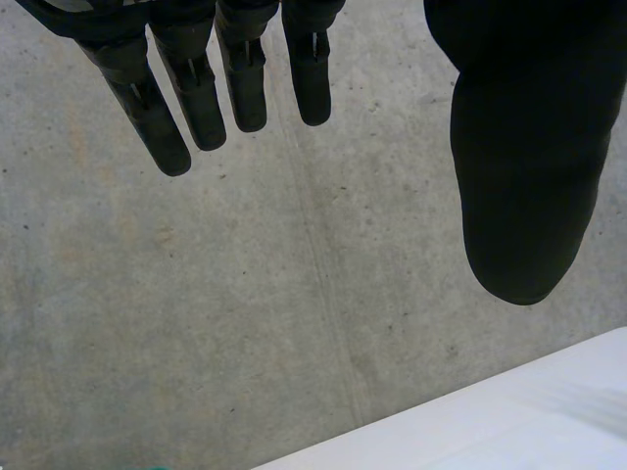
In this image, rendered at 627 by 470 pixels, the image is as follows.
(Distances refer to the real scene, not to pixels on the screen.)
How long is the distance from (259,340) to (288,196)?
0.844ft

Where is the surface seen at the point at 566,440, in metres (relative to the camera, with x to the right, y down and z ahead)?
(0.326, 0.261, 0.492)

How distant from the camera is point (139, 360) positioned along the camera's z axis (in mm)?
611

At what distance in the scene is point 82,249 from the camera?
1.992 feet

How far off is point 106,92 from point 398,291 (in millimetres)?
618

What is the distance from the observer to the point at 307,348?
2.217 ft

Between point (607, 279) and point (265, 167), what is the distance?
78.7 cm

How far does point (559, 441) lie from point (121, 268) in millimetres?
675

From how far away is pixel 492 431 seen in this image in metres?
0.557

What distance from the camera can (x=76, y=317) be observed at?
1.957 ft

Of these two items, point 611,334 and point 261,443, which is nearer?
point 261,443

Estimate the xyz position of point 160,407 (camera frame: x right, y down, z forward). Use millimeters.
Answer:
(-247, 272, 611)

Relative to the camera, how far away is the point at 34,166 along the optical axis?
1.976ft

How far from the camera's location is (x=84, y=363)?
593 millimetres

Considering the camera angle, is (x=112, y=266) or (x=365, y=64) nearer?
(x=112, y=266)

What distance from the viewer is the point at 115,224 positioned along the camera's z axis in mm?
622

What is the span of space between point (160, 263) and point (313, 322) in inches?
10.95

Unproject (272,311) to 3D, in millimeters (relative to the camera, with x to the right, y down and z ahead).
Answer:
(-72, 128, 668)

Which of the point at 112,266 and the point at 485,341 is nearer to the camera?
the point at 112,266

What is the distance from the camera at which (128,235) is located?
625 mm

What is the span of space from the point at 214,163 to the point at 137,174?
0.126 metres
